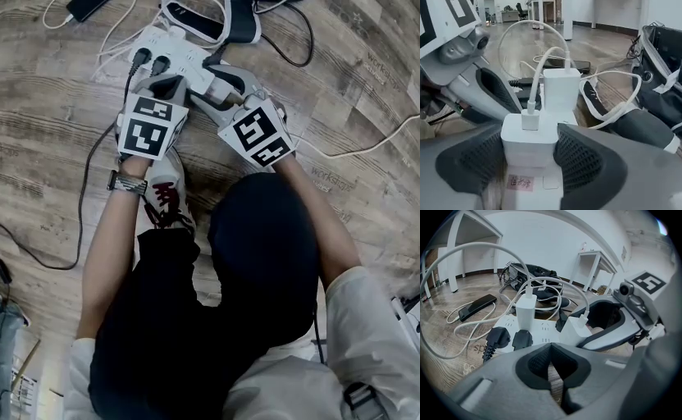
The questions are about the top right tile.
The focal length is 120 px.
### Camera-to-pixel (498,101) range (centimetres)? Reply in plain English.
About 12.6 centimetres from the camera.

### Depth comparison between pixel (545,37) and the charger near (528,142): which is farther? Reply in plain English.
Pixel (545,37), it's more distant.

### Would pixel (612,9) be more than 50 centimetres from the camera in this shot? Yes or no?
Yes

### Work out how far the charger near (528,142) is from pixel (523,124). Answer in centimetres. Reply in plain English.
Somewhere around 1.4 centimetres.

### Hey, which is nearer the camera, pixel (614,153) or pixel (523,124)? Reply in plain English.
Closer: pixel (614,153)

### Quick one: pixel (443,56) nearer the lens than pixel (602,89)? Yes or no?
Yes

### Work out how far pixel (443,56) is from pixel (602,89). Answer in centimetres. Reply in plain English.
That's roughly 32.4 centimetres.

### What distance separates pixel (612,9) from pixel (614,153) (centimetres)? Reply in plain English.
Roughly 188.2 centimetres.

